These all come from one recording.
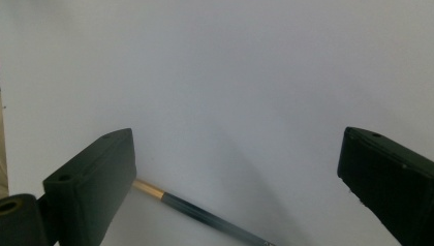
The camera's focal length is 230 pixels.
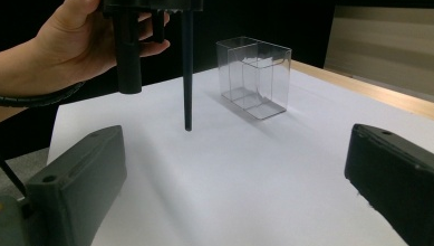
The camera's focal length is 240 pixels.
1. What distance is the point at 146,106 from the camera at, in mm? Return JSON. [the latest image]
{"answer_mm": 458}
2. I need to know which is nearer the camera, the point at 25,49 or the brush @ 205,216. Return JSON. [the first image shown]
{"answer": "brush @ 205,216"}
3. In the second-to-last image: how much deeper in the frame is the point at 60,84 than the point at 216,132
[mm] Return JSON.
{"answer_mm": 32}
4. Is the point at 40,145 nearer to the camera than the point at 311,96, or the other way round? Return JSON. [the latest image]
{"answer": "point at 311,96"}
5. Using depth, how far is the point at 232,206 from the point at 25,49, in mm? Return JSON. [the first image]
{"answer_mm": 269}
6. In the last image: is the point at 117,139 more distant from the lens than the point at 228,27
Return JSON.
{"answer": false}
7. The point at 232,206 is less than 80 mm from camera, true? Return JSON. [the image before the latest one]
{"answer": false}
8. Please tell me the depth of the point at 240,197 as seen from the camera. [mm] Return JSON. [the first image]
{"answer_mm": 155}
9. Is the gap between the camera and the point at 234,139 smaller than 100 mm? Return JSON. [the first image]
{"answer": false}
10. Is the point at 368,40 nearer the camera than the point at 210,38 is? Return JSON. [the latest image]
{"answer": false}
